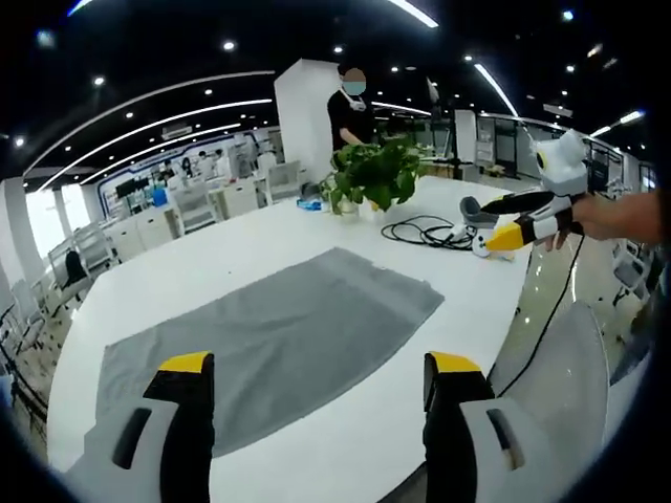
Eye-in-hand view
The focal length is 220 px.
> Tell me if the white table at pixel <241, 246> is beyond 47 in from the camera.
no
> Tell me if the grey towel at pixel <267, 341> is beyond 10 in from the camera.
yes
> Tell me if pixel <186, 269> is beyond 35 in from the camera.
no
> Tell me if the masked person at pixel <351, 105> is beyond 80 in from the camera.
no
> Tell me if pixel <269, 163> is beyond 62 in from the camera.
yes
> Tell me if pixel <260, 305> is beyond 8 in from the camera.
yes
